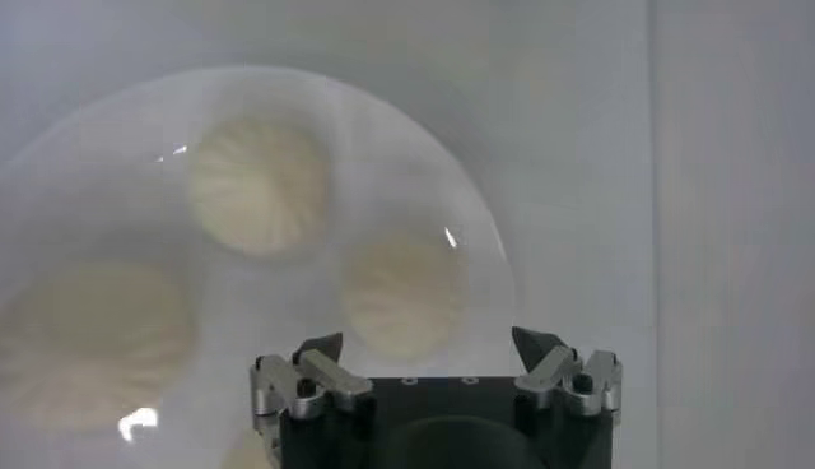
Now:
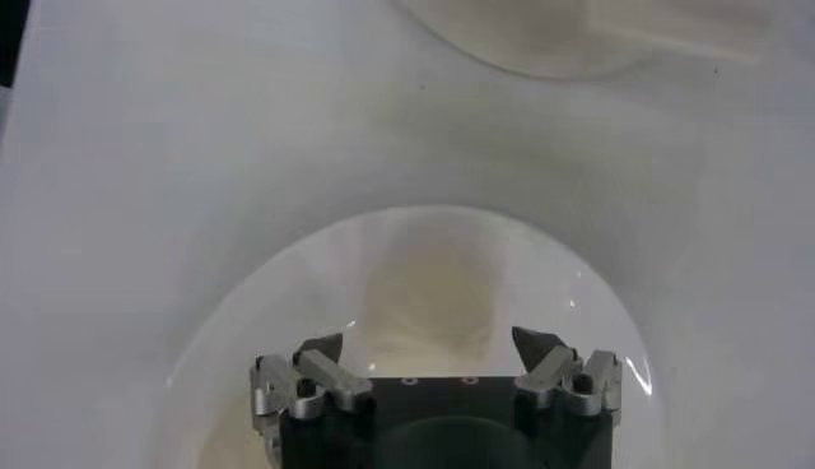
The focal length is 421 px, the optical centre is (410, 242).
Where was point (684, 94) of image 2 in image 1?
out of view
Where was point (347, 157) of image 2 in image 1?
[157, 33]
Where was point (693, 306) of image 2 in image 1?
[531, 173]
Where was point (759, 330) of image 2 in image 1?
[592, 193]
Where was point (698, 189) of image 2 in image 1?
[521, 67]
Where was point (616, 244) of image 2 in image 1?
[452, 117]
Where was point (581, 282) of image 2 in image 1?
[412, 140]
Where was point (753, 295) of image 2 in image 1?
[582, 162]
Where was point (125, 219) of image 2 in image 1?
out of view
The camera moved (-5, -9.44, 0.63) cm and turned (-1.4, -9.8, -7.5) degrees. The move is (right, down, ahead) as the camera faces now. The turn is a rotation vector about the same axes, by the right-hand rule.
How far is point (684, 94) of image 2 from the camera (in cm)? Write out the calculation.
Same point in image 1: out of view, so can't triangulate
Depth by eye ≈ 30.9 cm
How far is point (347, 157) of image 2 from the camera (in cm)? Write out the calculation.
Same point in image 1: (157, 33)
Lens distortion: small
Corrected for the turn = (157, 33) rotated by (1.4, 9.8, 7.5) degrees = (271, 12)
Disparity in y = 12 - 157 = -145 px
Pixels from centre = 12 - 242 = -230 px
Depth = (focal length * move down - pixels from centre * move ahead) / disparity = (421 * (-9.44) - (-230) * 0.63) / (-145) = (-3974.24 - (-144.9)) / (-145) = -3829.34 / (-145) = 26.4 cm
